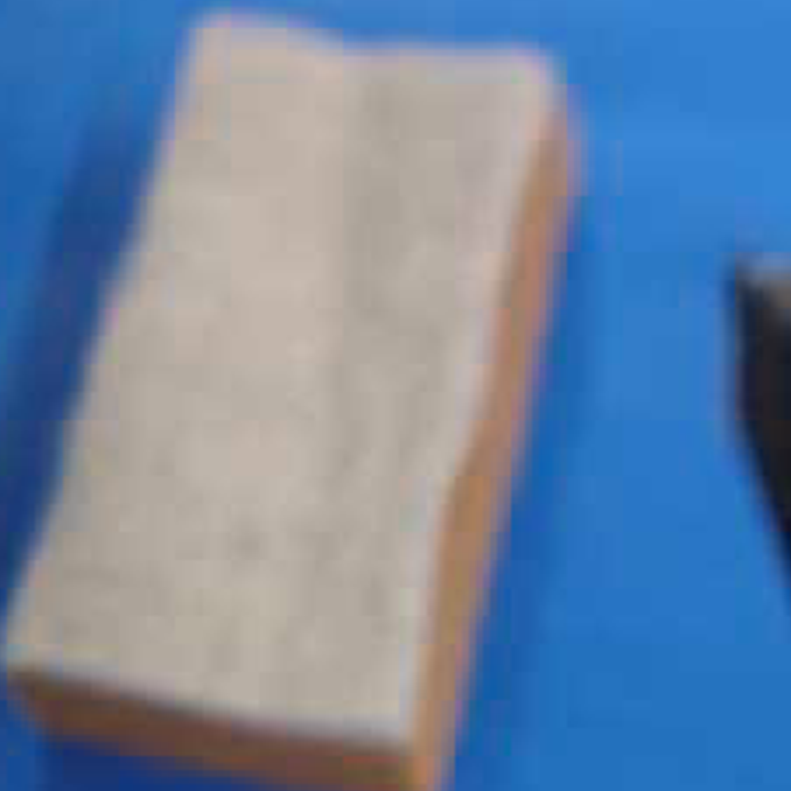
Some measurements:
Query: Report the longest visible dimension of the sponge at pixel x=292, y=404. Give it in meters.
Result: 0.100
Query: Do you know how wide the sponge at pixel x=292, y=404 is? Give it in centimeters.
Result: 6.2
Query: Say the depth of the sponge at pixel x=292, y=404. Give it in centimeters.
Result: 27.9
